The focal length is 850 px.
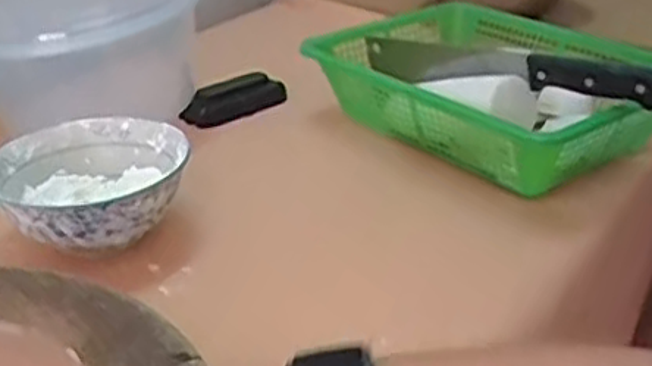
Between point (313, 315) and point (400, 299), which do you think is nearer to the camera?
point (400, 299)

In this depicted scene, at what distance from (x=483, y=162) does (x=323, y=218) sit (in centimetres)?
17.6

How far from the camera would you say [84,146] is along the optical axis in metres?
0.670

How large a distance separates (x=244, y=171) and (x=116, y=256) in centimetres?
22.5

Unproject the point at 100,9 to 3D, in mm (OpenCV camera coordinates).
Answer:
(-216, -166, 810)

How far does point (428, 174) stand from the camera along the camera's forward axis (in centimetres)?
70.3

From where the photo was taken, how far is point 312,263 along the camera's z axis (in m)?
0.858

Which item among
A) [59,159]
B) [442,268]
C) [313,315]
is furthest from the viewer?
[313,315]

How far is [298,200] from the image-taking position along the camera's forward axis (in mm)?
805

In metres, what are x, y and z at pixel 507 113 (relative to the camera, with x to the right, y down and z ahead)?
(0.152, -0.058, 0.712)

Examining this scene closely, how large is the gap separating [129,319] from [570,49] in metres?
0.507

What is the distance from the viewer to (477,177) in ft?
2.272

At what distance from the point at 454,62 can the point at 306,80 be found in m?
0.501

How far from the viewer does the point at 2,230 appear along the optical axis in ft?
2.084

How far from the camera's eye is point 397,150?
2.413 ft

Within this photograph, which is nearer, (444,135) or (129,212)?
(129,212)

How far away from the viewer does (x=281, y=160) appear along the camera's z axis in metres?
0.778

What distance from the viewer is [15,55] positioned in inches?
28.65

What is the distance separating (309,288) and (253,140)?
188 mm

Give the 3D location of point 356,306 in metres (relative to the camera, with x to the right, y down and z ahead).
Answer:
(0.031, 0.127, 0.869)

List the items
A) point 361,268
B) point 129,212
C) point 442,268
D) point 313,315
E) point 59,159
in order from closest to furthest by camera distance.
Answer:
1. point 129,212
2. point 59,159
3. point 442,268
4. point 361,268
5. point 313,315

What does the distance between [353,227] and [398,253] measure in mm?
50

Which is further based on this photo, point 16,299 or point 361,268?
point 361,268
